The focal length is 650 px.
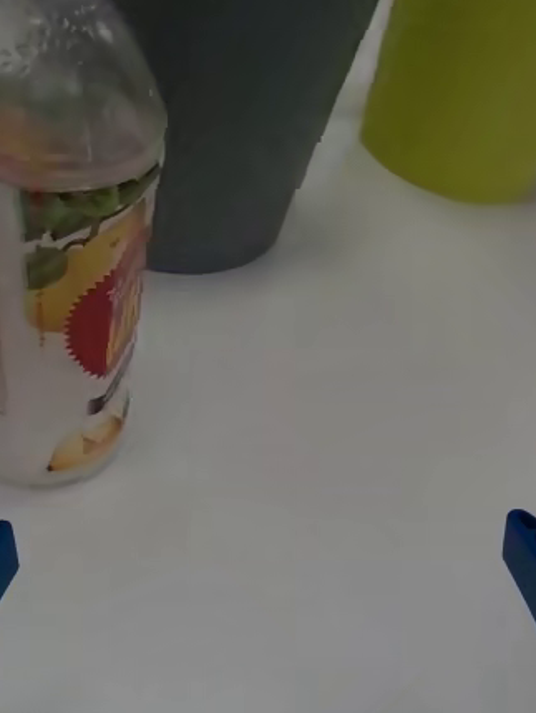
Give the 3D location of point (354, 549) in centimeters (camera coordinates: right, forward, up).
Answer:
(3.6, 27.6, -8.2)

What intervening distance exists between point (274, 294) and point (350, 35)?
0.14 metres

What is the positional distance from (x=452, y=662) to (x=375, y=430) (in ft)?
0.37

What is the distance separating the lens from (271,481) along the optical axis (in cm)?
29.1

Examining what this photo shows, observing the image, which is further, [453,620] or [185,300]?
[185,300]

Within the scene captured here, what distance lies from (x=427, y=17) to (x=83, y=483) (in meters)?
0.38

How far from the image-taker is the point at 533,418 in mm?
355

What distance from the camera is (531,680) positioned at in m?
0.25

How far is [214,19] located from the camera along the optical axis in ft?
0.85

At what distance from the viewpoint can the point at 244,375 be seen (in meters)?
0.33

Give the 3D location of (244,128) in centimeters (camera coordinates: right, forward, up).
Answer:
(-1.1, 30.6, 10.8)

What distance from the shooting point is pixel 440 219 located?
48.2 cm

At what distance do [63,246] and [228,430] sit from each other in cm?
14.5

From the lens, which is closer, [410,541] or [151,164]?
[151,164]

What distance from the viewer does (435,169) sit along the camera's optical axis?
0.50 metres

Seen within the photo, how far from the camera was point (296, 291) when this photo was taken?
388 millimetres

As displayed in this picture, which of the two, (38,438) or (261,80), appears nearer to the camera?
(38,438)

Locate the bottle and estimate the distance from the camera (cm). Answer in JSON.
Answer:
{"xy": [35, 173], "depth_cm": 16.5}
